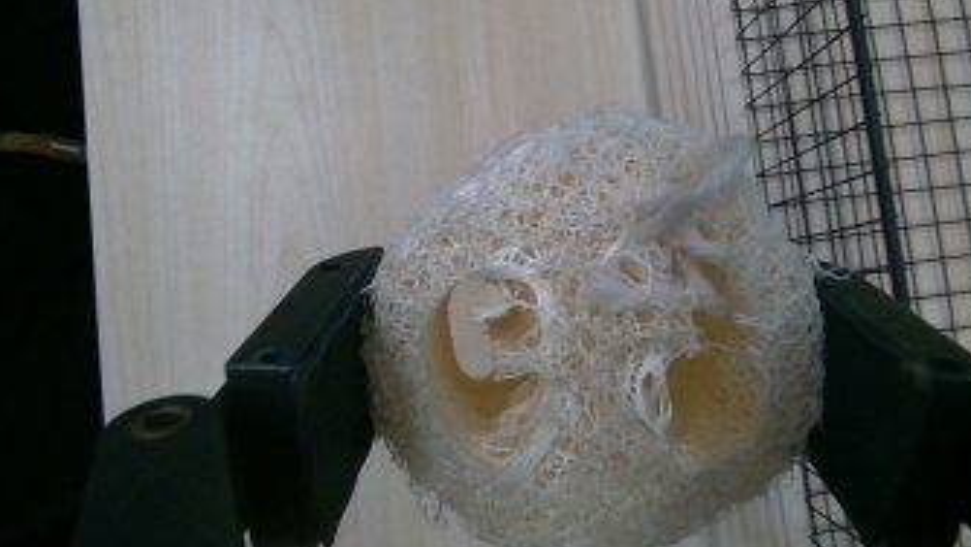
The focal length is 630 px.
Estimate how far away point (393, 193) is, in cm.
23.0
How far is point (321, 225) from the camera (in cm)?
22.8
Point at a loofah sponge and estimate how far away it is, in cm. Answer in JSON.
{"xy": [594, 338], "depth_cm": 7.2}
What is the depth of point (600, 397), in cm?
7.2
